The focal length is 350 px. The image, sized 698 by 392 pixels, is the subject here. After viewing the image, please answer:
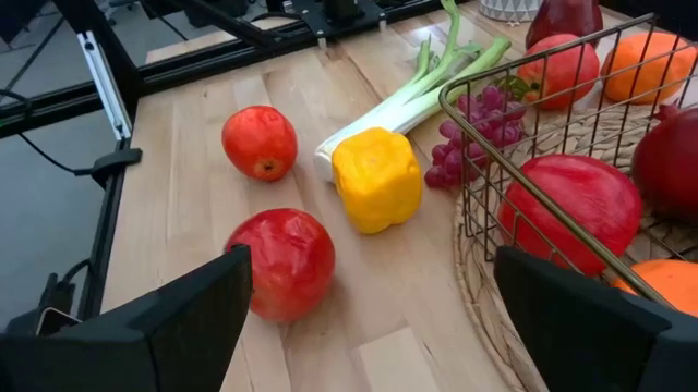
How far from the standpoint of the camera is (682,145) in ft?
0.755

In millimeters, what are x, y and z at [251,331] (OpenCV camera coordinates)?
(-73, 102, 270)

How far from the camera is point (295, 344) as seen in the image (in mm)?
258

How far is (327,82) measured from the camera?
1.648ft

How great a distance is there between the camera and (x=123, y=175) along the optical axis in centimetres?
42.7

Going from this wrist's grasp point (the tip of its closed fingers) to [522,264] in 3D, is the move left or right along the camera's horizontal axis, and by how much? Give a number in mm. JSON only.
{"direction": "right", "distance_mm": 36}

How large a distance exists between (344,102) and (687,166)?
0.341 metres

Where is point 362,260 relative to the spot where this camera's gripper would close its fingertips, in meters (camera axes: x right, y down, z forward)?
(0.003, 0.034, 0.189)

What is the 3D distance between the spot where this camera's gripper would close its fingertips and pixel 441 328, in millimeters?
170

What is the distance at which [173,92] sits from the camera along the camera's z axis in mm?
551

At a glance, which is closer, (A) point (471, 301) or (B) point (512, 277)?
(B) point (512, 277)

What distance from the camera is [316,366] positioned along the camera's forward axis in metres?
0.246

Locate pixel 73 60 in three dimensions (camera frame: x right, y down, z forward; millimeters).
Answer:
(-2319, -1178, 2975)

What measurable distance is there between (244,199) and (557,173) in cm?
28.1

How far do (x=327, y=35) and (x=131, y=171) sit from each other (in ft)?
1.161

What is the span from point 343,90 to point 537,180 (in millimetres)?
320

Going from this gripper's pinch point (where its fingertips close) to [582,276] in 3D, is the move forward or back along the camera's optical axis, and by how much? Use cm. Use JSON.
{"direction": "back", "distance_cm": 2.6}

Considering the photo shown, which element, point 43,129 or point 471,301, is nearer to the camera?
point 471,301

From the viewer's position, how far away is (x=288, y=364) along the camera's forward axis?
24.9 cm

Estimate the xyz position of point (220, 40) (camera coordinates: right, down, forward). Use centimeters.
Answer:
(-22.3, -28.1, 62.5)

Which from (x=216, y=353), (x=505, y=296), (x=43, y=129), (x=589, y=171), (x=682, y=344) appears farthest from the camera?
(x=43, y=129)

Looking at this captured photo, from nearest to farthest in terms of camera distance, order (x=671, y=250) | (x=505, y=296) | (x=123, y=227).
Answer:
1. (x=505, y=296)
2. (x=671, y=250)
3. (x=123, y=227)

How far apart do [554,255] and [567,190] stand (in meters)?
0.040

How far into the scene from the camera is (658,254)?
25.3cm

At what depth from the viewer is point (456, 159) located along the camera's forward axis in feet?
1.007

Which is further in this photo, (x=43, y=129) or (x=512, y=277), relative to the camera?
(x=43, y=129)
